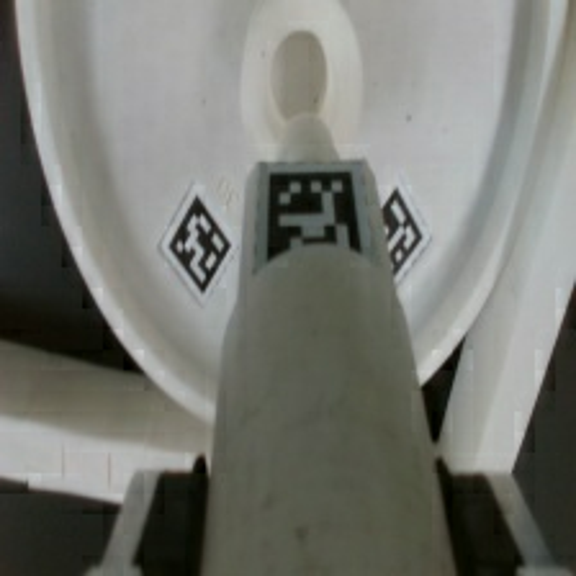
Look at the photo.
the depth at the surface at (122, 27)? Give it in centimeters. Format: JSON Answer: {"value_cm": 15.6}
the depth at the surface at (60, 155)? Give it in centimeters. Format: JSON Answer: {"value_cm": 15.5}
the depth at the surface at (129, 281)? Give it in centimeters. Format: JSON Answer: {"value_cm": 17.7}
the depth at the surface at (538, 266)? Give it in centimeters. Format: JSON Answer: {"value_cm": 16.7}
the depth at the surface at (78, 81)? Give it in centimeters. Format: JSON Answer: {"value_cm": 15.8}
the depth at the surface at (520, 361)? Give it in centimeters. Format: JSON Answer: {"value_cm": 17.8}
